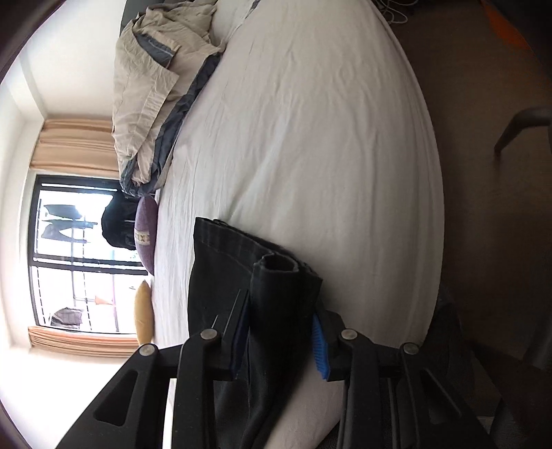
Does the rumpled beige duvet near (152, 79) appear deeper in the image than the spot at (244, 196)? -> yep
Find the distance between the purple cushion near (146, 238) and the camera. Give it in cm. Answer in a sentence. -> The purple cushion near (146, 238) lies at roughly 91.3 centimetres from the camera.
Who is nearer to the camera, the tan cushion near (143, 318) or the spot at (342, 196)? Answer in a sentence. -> The tan cushion near (143, 318) and the spot at (342, 196) differ in depth, and the closer of them is the spot at (342, 196).
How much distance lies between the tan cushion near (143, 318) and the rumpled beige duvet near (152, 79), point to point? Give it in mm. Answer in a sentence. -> Going straight from the tan cushion near (143, 318) to the rumpled beige duvet near (152, 79) covers 1108 millimetres.
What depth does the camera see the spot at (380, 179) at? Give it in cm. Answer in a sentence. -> The spot at (380, 179) lies at roughly 11.0 centimetres from the camera.
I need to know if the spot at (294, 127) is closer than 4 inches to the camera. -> nope
